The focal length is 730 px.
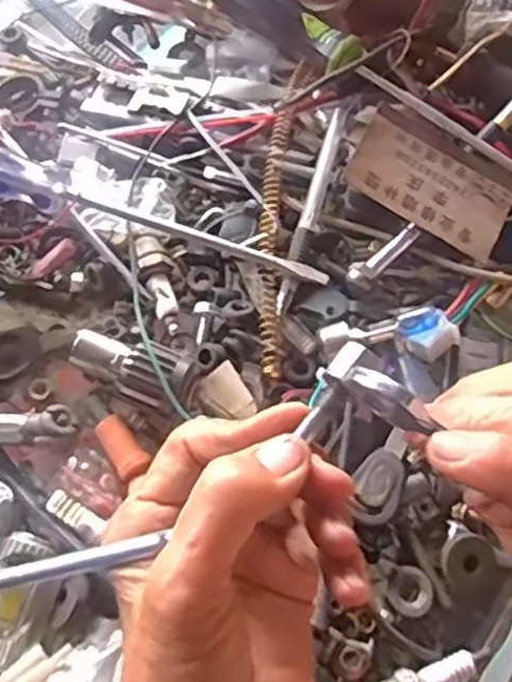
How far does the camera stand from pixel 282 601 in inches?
10.70

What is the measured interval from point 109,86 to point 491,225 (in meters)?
0.24

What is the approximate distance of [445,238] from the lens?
385 mm

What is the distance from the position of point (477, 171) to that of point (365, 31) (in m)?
0.13

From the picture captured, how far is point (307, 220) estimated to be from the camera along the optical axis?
0.38 m

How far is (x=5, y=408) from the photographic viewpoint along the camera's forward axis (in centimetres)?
36.4

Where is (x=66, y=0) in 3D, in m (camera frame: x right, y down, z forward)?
(-0.128, -0.231, 0.469)

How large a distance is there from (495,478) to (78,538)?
0.19m

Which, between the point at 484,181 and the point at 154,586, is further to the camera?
the point at 484,181

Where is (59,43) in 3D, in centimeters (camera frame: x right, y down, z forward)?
(-12.8, -19.3, 45.4)

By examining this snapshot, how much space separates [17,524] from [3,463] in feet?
0.10

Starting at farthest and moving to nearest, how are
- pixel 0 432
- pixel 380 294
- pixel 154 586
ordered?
pixel 380 294
pixel 0 432
pixel 154 586

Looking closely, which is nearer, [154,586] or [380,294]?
[154,586]

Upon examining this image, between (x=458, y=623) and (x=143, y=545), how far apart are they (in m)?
0.16

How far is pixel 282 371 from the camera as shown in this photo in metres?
0.37

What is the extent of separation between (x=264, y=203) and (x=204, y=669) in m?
0.23

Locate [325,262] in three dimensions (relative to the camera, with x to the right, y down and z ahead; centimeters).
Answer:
(3.7, -4.3, 38.8)

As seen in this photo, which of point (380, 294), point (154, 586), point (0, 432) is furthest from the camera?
point (380, 294)

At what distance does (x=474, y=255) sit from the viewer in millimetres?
388

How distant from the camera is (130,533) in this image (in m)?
0.26

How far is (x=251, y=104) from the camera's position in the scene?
16.59 inches

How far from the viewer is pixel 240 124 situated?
414 mm
